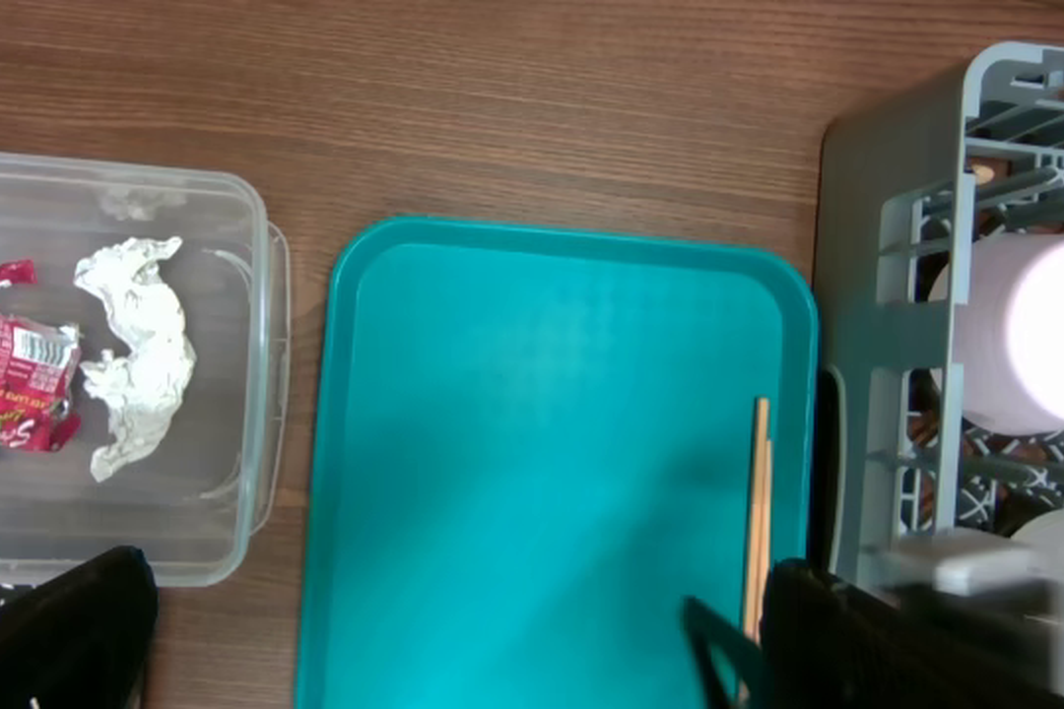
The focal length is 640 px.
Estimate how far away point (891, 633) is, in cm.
7.0
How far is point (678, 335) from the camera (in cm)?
40.7
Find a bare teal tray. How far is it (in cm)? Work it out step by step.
Pixel: (552, 361)
Edges: (316, 459), (807, 496)
Span in pixels = sqrt((807 - 316)**2 + (496 - 459)**2) = 492 px
Real span ~ 30.5 cm
Depth = focal length * real span / span in pixels = 640 * 30.5 / 492 = 39.7 cm
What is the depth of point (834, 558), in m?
0.38
